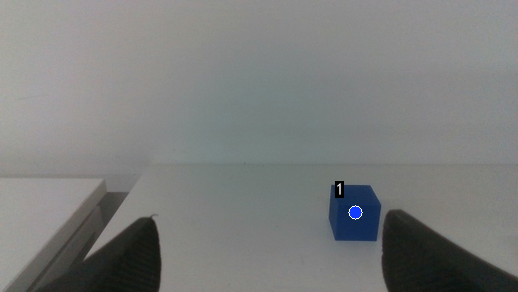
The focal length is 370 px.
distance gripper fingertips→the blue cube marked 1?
0.338 m
